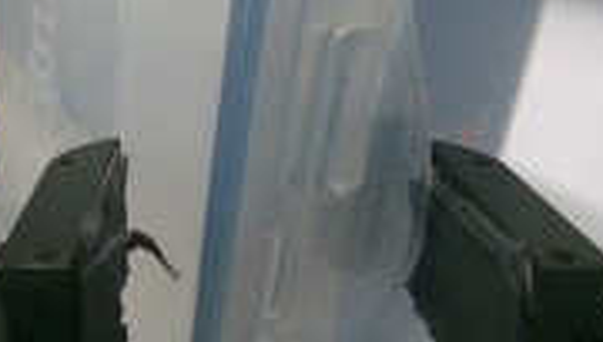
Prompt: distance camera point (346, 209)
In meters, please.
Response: It's about 0.097 meters away.

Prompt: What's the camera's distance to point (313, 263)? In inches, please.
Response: The depth is 3.8 inches.

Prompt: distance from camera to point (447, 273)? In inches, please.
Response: Point (447, 273) sits about 3.7 inches away.

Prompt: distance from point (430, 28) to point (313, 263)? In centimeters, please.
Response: Roughly 3.6 centimeters.

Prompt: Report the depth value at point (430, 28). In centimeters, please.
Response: It's about 10.4 centimeters away.

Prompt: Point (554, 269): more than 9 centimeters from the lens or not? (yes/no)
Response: No

